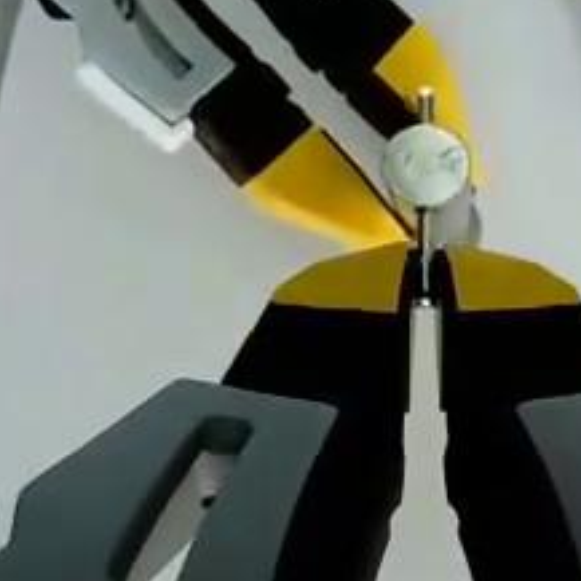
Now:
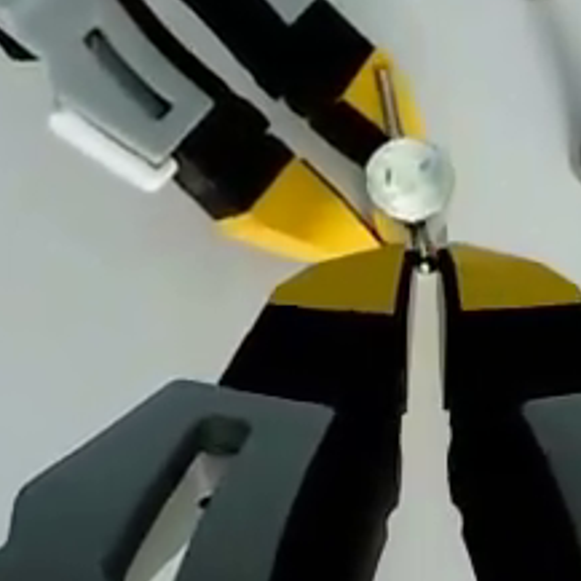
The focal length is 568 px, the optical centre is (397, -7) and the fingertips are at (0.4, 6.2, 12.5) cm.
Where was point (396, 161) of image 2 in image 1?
[417, 145]
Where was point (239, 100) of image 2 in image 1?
[261, 64]
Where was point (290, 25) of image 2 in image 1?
out of view
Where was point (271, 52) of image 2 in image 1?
[306, 21]
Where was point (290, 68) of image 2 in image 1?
[325, 39]
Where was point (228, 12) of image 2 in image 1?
out of view
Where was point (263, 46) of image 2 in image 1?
[298, 16]
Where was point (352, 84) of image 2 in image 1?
[386, 56]
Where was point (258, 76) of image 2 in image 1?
[297, 46]
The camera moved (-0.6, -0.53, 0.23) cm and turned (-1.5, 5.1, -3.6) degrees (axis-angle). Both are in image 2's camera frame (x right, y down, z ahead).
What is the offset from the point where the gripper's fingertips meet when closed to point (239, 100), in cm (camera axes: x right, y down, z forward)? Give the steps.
Same point in image 1: (261, 64)
Lens distortion: too large to triangulate
Depth by eye ≈ 13.1 cm
Right of the camera ≈ -3.8 cm
Down from the camera ≈ 2.6 cm
From the fingertips = (right, down, depth) - fingertips = (-3.8, 2.6, 13.1) - (0.4, 6.2, 12.5) = (-4.2, -3.6, 0.6) cm
Between the fingers? no
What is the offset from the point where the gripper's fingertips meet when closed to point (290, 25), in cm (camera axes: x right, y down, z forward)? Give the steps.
Same point in image 1: out of view, so can't triangulate
Depth by eye ≈ 15.1 cm
Right of the camera = (x - centre x) * depth / focal length = (290 - 397) * 15.1 / 568 = -2.8 cm
Down from the camera = (y - centre y) * depth / focal length = (25 - (-7)) * 15.1 / 568 = 0.9 cm
From the fingertips = (right, down, depth) - fingertips = (-2.8, 0.9, 15.1) - (0.4, 6.2, 12.5) = (-3.2, -5.3, 2.6) cm
Between the fingers? no
